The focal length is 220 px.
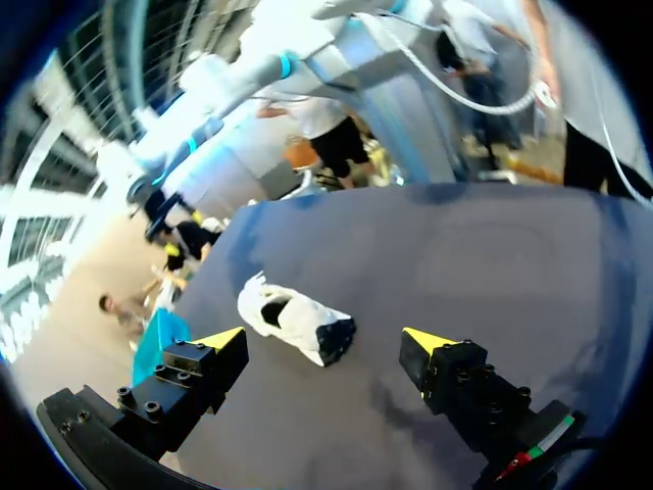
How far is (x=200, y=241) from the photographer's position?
153.0cm

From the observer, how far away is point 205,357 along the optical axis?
0.203 feet

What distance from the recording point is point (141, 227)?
5.535 ft

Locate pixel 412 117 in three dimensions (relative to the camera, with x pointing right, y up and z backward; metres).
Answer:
(0.281, 0.422, -0.556)

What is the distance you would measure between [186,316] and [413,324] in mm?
883

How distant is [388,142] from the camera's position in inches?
28.59

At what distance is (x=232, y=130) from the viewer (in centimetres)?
164.8

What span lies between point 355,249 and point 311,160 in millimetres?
1721

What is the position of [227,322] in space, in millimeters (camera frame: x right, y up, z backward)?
(-277, -205, -544)

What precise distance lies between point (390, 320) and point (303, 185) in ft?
5.07

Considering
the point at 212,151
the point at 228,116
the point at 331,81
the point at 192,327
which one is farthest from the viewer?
the point at 212,151

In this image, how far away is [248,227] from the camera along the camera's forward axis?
89.9cm

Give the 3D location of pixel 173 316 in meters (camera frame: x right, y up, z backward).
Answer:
(-0.596, -0.265, -0.671)

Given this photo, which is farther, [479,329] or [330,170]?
[330,170]

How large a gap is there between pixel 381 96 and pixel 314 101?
2.855 ft

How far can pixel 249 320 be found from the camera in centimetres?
41.2

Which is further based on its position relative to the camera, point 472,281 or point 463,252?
point 463,252

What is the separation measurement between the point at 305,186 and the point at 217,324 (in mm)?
1338

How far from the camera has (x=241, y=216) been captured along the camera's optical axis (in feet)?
3.53

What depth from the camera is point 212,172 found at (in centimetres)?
197.1

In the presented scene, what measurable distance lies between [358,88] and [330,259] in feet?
1.81

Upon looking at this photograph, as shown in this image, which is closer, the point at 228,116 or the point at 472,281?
the point at 472,281

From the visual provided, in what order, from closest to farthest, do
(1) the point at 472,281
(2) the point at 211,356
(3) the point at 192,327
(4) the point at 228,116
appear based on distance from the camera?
(2) the point at 211,356 → (1) the point at 472,281 → (3) the point at 192,327 → (4) the point at 228,116
